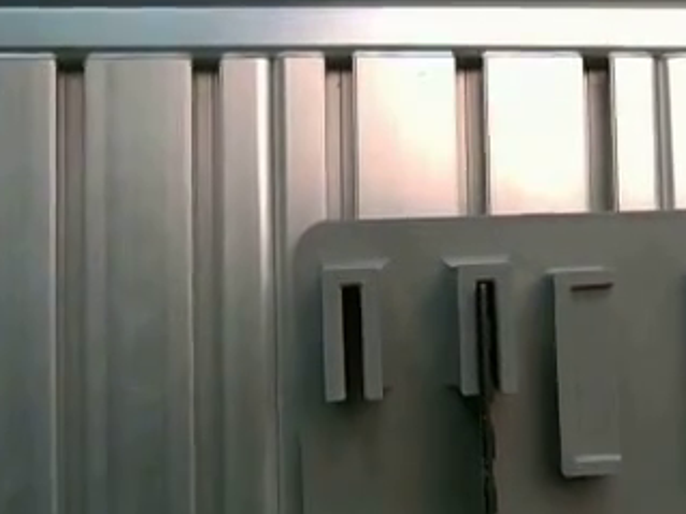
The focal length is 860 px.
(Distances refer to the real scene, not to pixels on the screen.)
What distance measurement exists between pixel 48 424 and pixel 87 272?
4.5 centimetres

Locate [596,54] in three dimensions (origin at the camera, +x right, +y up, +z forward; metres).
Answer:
(0.078, 0.063, 0.256)

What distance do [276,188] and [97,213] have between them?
2.06 inches

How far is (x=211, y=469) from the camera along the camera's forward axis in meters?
0.26

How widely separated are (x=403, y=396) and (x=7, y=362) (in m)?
0.12

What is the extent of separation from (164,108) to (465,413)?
4.99 inches

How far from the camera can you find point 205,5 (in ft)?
0.88

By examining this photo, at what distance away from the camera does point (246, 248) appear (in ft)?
0.85

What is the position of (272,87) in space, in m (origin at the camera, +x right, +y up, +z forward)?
(-0.021, 0.051, 0.261)

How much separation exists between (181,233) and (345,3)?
0.09m

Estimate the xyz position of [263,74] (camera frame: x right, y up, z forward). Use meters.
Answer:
(-0.023, 0.055, 0.260)

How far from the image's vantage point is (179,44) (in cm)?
26.1

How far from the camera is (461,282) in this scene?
0.23 metres

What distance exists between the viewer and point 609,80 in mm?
257

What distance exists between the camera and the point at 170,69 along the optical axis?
0.26 metres

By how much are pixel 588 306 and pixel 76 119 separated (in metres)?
0.16

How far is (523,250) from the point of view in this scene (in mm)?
247

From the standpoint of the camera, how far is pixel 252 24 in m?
0.26
